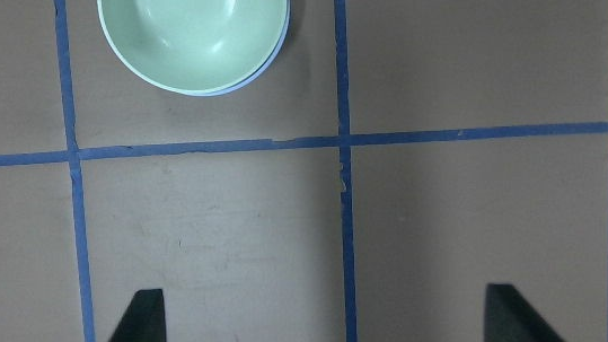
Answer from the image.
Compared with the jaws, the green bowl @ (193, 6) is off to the left.
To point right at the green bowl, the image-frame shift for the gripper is up.
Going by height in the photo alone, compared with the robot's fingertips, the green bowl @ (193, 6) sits higher.
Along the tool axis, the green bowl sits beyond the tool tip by 29.6 cm.
